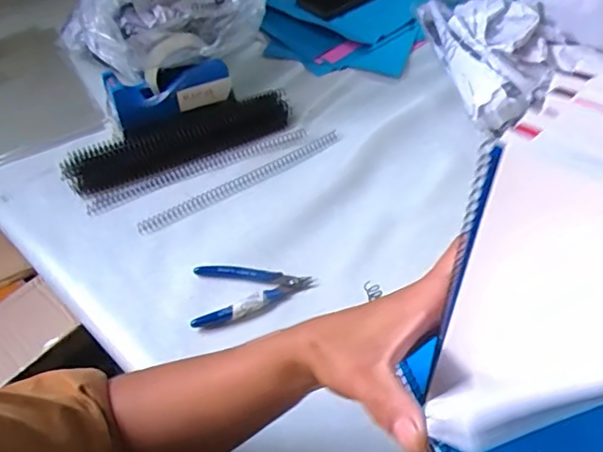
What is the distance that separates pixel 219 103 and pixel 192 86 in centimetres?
4.7

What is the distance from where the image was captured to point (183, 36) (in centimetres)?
65.4

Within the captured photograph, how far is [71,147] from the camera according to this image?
0.703 metres

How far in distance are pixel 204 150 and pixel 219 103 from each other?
0.075 metres

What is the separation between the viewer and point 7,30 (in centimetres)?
93.3

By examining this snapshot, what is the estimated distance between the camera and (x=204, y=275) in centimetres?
57.8

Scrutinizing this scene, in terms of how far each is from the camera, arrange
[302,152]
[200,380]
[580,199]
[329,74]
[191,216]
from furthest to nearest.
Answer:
1. [329,74]
2. [302,152]
3. [191,216]
4. [200,380]
5. [580,199]

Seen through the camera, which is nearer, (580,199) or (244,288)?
(580,199)

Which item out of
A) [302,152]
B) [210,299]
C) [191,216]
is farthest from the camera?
[302,152]

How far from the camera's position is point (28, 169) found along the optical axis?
684 mm

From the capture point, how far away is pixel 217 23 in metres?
0.657

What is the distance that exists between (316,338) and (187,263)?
11.93 inches

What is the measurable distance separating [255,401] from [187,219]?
0.334 metres

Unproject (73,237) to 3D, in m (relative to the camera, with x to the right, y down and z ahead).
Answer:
(-0.259, 0.013, 0.627)

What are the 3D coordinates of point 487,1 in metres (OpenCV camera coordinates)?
(0.237, -0.286, 0.703)

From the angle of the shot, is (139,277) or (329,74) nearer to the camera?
(139,277)

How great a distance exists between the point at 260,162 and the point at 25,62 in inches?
17.27

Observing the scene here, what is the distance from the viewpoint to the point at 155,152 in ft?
2.261

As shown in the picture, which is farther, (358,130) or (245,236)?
(358,130)

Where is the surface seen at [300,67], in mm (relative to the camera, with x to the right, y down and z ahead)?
(-1, -237, 821)

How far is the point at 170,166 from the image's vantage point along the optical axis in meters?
0.687

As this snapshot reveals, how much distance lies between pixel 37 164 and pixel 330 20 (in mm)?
510

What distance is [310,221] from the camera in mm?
632
